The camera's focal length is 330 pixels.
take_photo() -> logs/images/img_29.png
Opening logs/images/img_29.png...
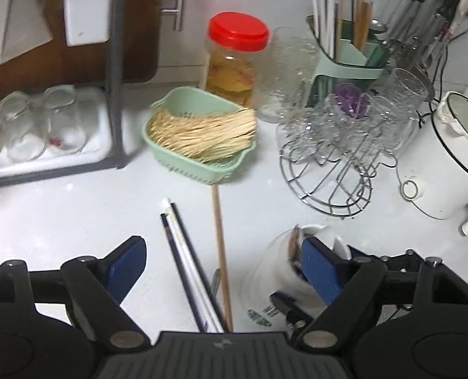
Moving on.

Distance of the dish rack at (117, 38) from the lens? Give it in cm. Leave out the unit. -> 28.2
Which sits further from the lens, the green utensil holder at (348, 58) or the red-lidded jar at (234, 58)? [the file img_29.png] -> green utensil holder
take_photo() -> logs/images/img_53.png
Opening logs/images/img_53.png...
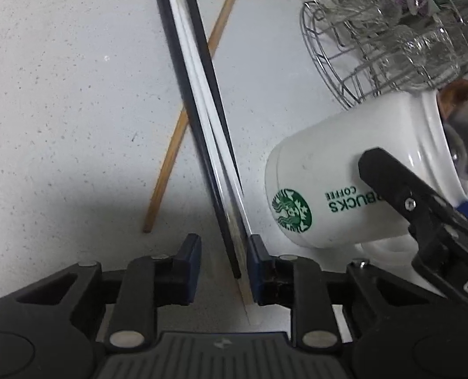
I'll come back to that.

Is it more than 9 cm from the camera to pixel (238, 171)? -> Yes.
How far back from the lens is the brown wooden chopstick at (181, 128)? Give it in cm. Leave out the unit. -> 19.3
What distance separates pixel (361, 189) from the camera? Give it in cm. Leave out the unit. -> 17.3
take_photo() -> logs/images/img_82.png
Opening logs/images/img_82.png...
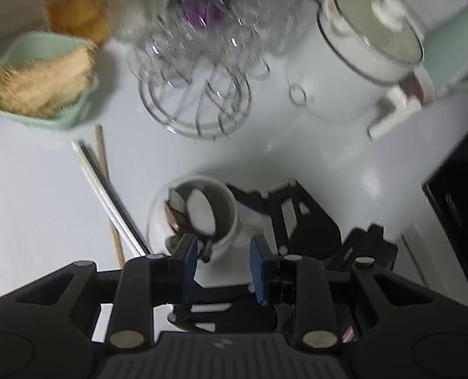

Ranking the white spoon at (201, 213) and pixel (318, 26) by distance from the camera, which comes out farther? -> pixel (318, 26)
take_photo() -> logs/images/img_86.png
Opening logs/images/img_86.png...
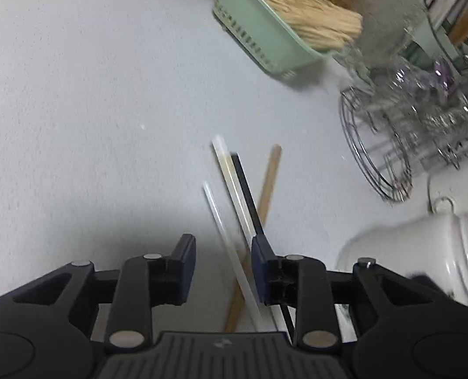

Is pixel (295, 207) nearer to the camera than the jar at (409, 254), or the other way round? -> jar at (409, 254)
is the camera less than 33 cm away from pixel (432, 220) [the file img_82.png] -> No.
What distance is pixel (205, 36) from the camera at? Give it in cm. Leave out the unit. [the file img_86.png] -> 28.0
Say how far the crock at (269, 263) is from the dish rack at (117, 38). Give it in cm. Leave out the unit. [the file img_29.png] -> 26.0
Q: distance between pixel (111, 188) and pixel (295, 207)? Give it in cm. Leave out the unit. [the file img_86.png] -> 15.1
